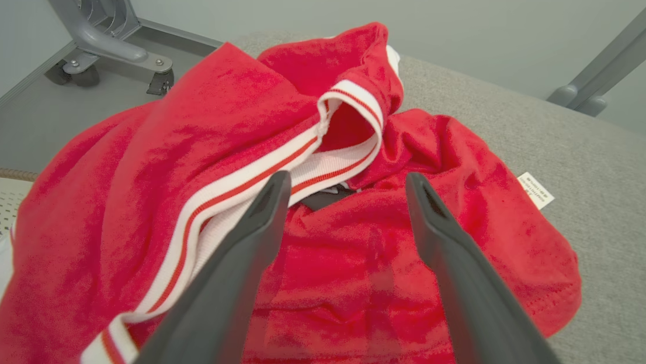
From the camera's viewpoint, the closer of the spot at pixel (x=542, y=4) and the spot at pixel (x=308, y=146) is the spot at pixel (x=308, y=146).
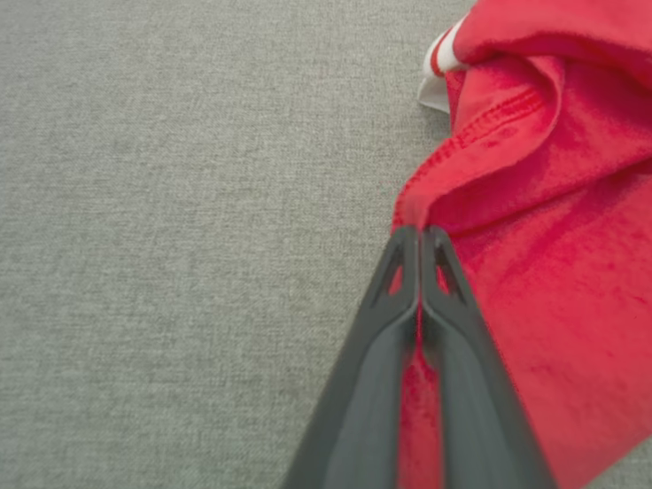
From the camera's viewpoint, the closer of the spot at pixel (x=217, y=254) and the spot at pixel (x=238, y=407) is the spot at pixel (x=238, y=407).
